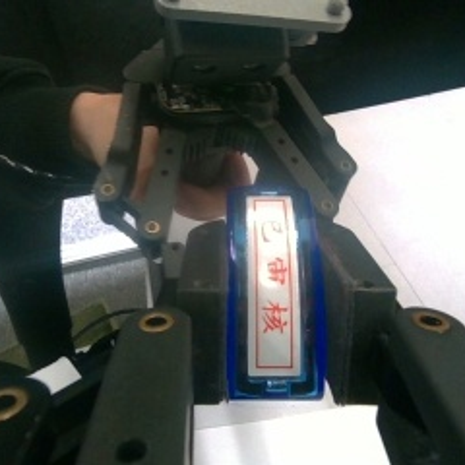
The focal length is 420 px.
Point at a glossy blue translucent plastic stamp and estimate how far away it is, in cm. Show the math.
Location: (274, 295)
Edge pixels: (276, 190), (276, 398)
Size in the image = 398 - 190 = 208 px
Real size: about 4.4 cm
Depth = focal length * real size / size in the image = 420 * 4.4 / 208 = 8.9 cm
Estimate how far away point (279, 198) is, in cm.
9.5
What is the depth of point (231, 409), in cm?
26.4
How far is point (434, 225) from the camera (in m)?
0.36
